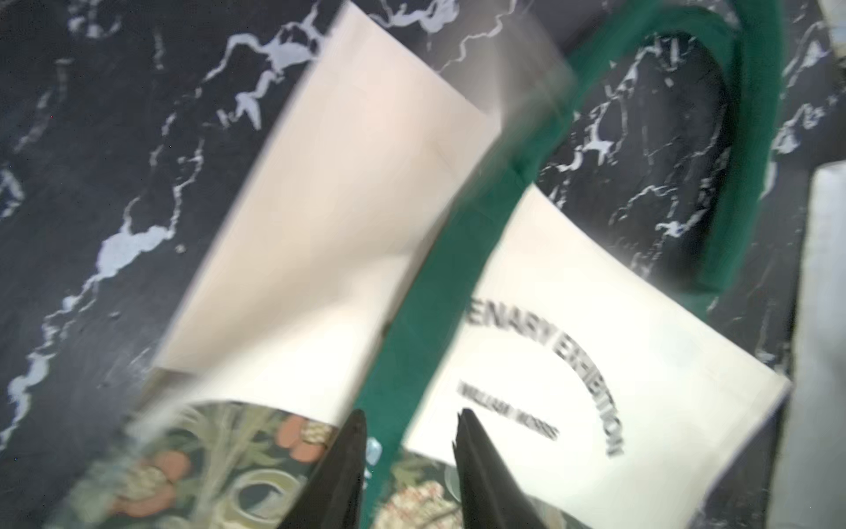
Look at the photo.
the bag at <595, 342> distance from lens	18.2 centimetres
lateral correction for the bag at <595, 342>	right
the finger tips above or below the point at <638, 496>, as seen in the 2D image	above
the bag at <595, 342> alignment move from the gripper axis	11.2 centimetres right / 3.7 centimetres down
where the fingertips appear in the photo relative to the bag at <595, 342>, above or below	below
